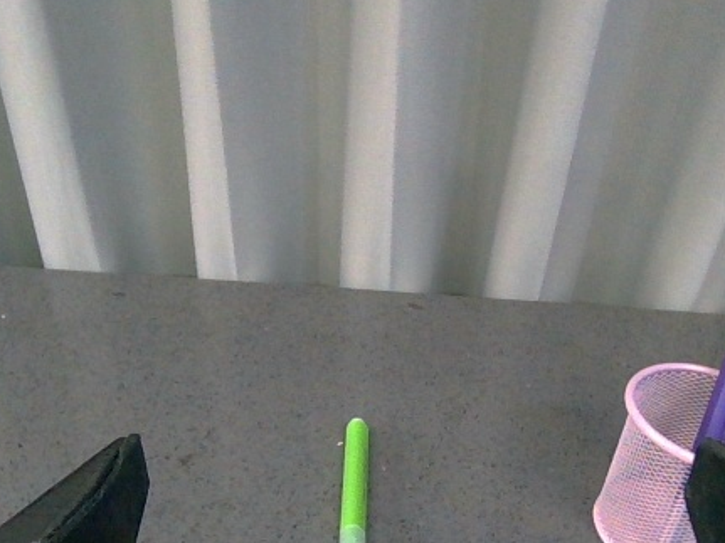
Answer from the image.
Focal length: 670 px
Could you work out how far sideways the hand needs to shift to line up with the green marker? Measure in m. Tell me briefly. Estimate: 0.004 metres to the left.
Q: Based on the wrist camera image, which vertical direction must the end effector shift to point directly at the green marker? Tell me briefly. Down, toward the green marker.
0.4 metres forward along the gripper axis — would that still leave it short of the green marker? no
